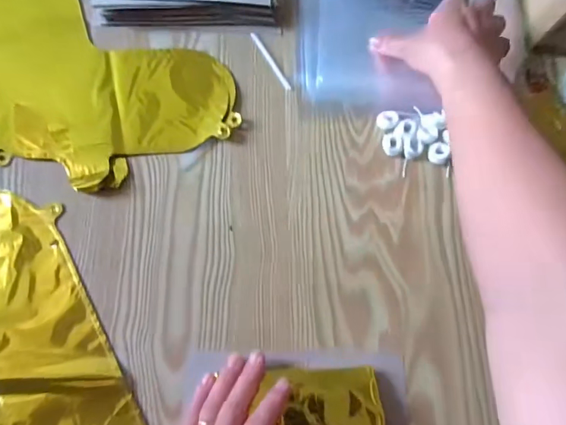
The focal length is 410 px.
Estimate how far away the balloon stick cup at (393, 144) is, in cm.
41.6
